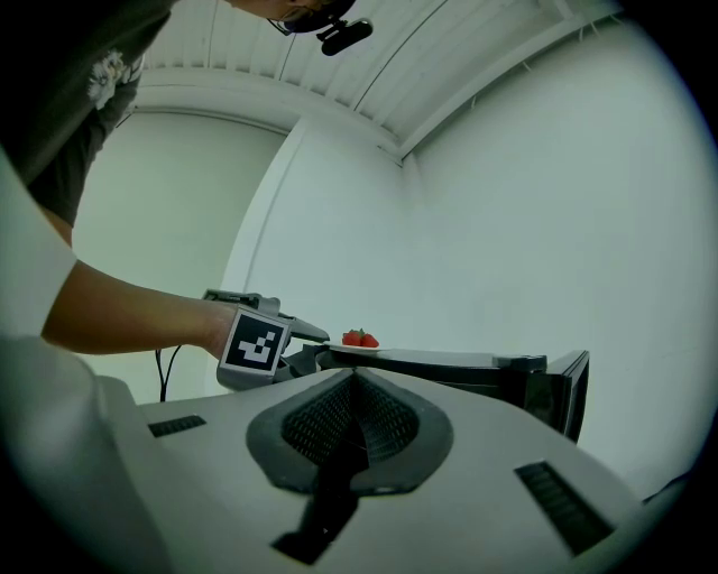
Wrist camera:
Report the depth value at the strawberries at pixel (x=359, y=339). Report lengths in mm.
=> about 305mm
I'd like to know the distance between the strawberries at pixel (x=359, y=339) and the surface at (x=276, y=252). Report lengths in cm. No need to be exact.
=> about 62cm
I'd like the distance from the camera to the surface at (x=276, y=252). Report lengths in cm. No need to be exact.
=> about 73cm
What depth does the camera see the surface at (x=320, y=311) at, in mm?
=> about 776mm
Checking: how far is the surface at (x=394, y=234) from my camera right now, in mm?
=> about 1157mm
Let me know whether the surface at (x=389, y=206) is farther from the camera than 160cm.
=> no
